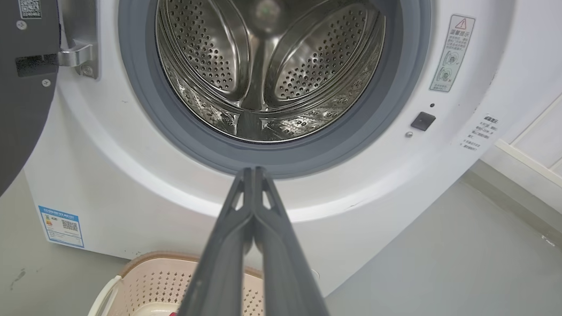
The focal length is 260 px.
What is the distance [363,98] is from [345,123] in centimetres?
4.1

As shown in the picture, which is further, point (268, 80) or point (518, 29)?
point (268, 80)

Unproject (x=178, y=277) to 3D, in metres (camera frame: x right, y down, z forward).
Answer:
(-0.187, 0.220, 0.462)

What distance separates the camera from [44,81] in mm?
235

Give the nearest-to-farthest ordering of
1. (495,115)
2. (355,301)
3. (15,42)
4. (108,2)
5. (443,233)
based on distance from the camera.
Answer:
1. (15,42)
2. (108,2)
3. (495,115)
4. (355,301)
5. (443,233)

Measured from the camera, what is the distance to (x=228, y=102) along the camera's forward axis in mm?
735

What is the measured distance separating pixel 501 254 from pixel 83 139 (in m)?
1.412

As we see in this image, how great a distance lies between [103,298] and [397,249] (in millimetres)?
829

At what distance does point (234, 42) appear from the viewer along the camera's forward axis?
0.648 metres

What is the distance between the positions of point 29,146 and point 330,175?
38.2 centimetres

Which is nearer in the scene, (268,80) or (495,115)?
(495,115)

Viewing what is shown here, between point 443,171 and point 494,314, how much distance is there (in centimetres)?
75.0

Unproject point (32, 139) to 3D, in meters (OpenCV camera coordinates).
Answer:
(-0.271, -0.021, 0.256)

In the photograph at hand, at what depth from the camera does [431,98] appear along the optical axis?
0.335 meters

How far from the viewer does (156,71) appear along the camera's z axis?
0.331 m

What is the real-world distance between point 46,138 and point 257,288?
400 millimetres

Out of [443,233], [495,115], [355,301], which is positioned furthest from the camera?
[443,233]

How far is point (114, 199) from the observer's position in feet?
1.303

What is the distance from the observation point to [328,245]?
1.585 ft

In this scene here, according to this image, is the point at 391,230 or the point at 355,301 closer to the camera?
the point at 391,230

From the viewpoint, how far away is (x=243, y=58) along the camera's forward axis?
67.2 centimetres

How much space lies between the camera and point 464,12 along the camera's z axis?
276 mm

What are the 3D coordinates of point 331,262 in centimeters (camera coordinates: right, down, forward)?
(9.6, 20.5, 52.0)
